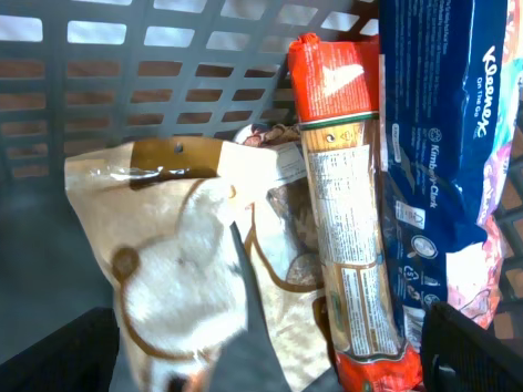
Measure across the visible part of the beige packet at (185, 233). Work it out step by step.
True size: about 16.6 cm
Endpoints: (162, 139), (216, 359)
Size in the image = sqrt((216 - 162)^2 + (359 - 139)^2) = 227 px
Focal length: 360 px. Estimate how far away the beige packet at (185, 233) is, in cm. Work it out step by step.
Depth = focal length * true size / size in the image = 360 * 16.6 / 227 = 26.3 cm
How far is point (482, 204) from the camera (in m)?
0.21
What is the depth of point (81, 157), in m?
0.24
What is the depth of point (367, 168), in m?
0.23
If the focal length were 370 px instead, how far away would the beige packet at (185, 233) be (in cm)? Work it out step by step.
Depth = focal length * true size / size in the image = 370 * 16.6 / 227 = 27.1 cm
